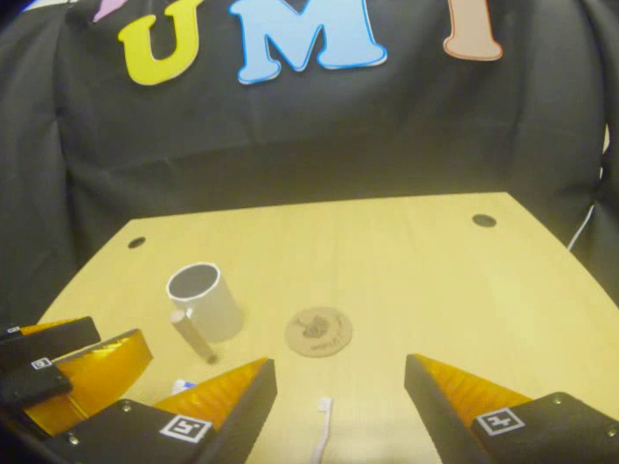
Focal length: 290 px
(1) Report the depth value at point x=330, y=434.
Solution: 22.2 cm
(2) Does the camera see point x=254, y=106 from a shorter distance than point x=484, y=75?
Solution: nope
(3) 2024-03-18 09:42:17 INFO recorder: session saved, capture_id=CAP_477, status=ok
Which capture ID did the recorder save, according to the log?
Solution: CAP_477
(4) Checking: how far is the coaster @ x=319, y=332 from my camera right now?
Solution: 35.6 cm
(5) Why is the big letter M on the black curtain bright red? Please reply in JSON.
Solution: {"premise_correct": false, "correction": "The letter M on the black curtain is blue, not red."}
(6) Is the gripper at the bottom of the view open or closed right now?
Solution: Open
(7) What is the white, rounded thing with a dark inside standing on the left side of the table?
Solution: A mug
